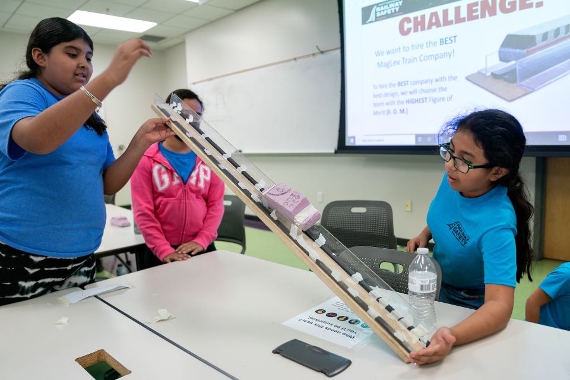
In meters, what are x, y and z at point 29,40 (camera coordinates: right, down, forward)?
(-0.85, -0.50, 1.29)

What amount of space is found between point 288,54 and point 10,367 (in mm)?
4671

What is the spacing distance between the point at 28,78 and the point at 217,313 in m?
1.00

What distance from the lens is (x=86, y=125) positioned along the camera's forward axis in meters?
1.36

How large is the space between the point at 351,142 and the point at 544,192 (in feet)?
6.05

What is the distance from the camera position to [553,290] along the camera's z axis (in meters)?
1.34

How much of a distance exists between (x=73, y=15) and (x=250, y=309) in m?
5.97

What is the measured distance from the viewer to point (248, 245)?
4684 mm

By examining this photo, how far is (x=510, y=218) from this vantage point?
1237 mm

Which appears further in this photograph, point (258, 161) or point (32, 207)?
point (258, 161)

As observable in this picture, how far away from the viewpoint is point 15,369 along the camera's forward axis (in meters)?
0.97

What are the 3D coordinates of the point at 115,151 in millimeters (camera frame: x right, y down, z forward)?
(-3317, -761, 7605)

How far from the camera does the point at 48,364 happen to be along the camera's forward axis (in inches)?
39.1

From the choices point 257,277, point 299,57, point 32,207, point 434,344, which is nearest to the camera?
point 434,344

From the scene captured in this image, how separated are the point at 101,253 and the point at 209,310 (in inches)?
44.5

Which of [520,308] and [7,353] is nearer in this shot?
[7,353]

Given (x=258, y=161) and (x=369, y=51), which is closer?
(x=369, y=51)

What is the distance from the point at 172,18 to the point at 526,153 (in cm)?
522

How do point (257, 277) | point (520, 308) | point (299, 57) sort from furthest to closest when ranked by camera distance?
point (299, 57) → point (520, 308) → point (257, 277)

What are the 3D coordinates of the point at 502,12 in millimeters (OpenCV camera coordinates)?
(1679, -1368, 3000)

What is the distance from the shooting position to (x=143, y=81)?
781 centimetres

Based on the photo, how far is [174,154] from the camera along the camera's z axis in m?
1.98

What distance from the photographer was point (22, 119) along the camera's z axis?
1.07 m
